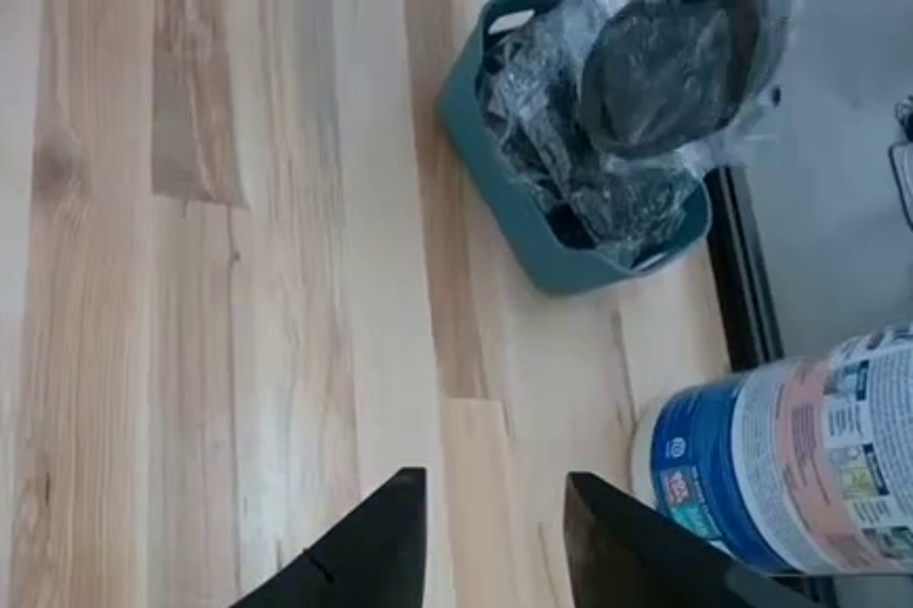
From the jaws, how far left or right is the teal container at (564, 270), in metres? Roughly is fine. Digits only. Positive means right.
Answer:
+0.06
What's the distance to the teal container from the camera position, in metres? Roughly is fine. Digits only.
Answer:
0.35
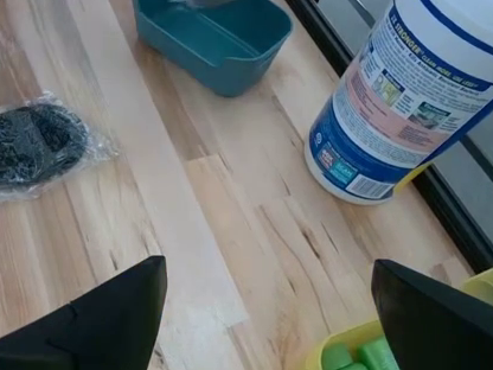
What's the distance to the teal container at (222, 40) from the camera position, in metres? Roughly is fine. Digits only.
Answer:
0.44
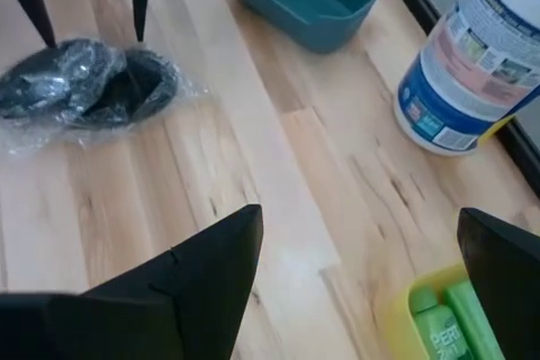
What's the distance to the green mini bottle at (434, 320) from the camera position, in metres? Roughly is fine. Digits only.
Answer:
0.27
